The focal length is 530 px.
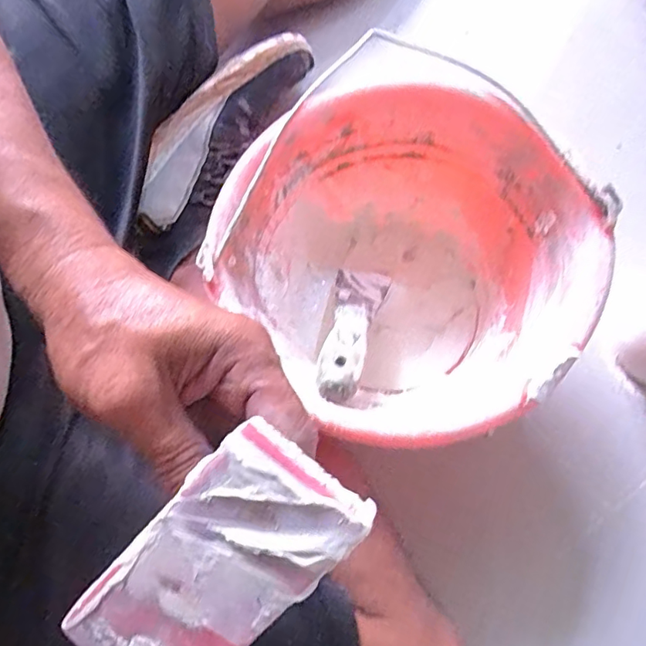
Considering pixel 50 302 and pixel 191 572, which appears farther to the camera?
pixel 50 302

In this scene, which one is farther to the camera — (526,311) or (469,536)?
(469,536)

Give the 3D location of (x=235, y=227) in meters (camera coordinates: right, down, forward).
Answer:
(-0.057, -0.063, 0.352)

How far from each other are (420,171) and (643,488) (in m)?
0.321

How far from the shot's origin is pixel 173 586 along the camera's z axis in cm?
19.9

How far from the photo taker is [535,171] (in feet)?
1.211

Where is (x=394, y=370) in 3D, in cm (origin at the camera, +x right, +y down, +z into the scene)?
(6.1, 4.1, 45.9)

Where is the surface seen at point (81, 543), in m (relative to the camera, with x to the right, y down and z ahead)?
(-0.152, 0.139, 0.335)

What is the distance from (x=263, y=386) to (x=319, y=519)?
0.189 ft

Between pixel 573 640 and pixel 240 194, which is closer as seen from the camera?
pixel 240 194

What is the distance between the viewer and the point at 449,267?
50.1 centimetres

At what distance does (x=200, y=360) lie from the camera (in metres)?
0.216

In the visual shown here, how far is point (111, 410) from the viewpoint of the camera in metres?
0.208

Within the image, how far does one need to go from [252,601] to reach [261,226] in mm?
263

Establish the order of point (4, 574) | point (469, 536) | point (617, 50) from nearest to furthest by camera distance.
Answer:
1. point (4, 574)
2. point (469, 536)
3. point (617, 50)

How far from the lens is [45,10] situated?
392mm

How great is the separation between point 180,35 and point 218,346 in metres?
0.319

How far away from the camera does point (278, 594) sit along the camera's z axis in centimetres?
19.3

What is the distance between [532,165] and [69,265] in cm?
30.0

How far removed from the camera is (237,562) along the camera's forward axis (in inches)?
7.59

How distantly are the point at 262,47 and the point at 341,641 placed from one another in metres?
0.444

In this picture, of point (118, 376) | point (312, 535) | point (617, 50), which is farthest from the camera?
point (617, 50)

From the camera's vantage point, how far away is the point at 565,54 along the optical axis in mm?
739
